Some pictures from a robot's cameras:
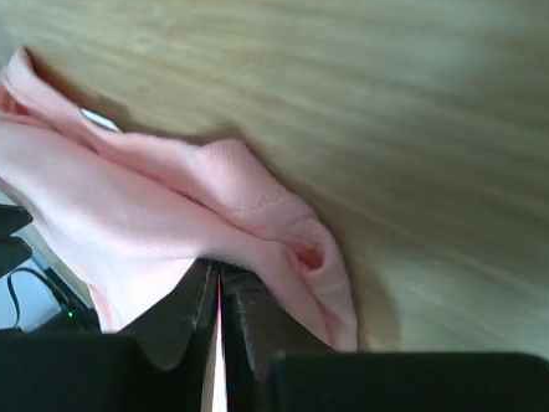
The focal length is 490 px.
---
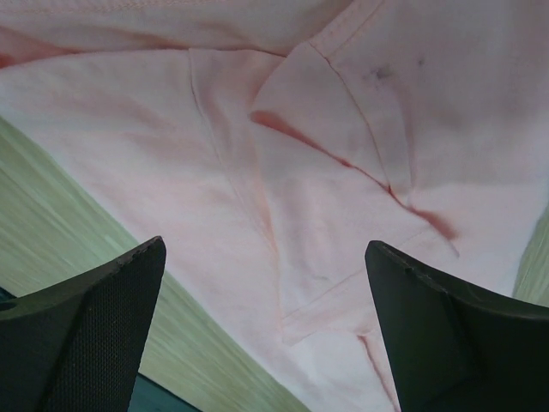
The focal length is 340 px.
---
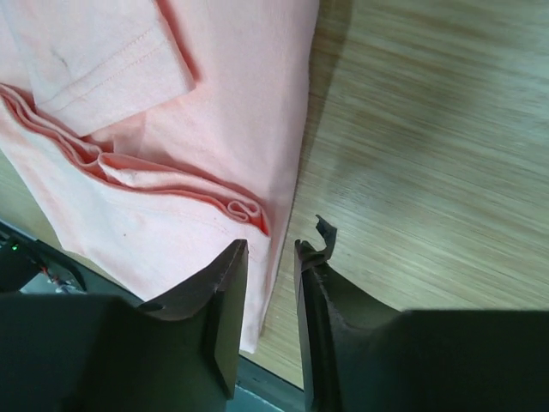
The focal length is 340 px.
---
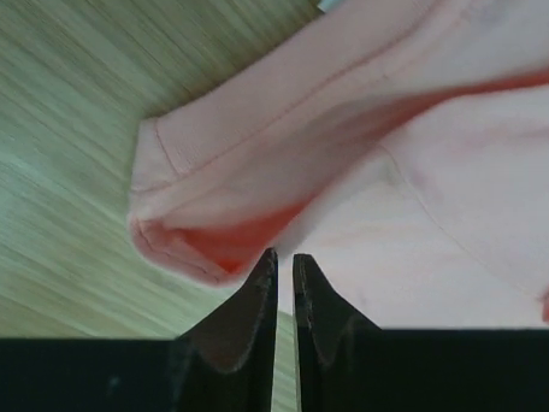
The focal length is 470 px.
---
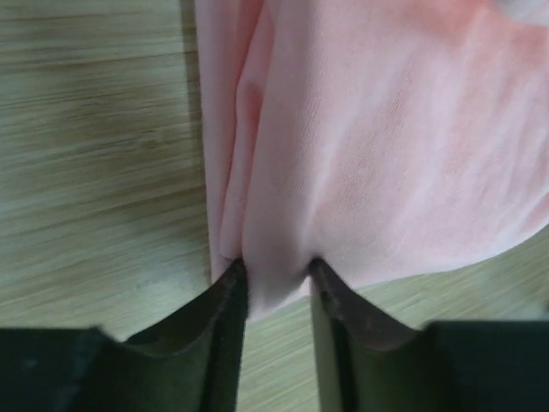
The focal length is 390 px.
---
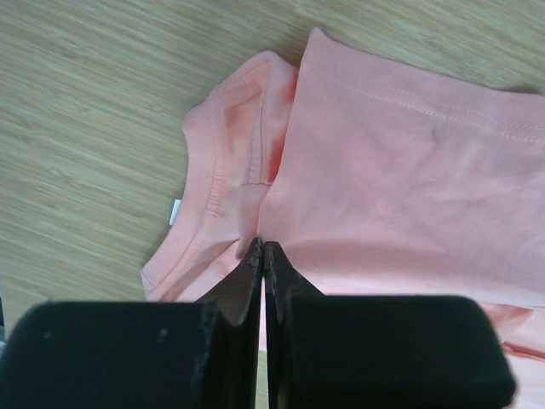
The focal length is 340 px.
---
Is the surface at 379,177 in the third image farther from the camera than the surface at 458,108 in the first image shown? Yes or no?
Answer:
yes
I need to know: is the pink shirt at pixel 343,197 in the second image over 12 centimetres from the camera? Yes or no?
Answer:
yes
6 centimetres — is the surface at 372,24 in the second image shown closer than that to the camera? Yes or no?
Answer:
no
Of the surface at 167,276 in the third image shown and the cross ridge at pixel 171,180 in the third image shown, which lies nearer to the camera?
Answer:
cross ridge at pixel 171,180 in the third image shown
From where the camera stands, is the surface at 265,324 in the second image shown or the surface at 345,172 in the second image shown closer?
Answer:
surface at 345,172 in the second image shown
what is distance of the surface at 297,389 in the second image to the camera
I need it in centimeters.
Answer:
39.4
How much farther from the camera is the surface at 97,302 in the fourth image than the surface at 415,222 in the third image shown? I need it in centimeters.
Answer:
6.2
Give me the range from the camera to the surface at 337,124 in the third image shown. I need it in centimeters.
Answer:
13.2
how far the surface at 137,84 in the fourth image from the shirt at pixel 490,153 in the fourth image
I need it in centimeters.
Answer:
11.9
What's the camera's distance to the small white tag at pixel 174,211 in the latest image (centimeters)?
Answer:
25.1
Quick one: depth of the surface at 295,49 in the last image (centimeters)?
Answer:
18.6
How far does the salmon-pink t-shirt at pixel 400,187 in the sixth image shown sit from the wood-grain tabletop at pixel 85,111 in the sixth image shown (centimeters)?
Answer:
20.8
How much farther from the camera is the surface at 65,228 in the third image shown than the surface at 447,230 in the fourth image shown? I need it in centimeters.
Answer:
13.0
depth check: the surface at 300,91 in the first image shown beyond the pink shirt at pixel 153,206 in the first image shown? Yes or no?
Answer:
no
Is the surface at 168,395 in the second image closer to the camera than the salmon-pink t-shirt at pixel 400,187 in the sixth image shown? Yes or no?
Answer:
no
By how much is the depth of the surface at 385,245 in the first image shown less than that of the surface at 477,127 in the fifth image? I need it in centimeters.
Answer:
4.2
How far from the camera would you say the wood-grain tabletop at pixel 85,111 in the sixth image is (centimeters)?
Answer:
22.0
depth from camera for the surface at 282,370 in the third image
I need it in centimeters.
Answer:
36.3
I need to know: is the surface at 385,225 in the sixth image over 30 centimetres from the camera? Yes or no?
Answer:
no
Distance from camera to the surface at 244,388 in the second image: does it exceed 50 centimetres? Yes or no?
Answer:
no
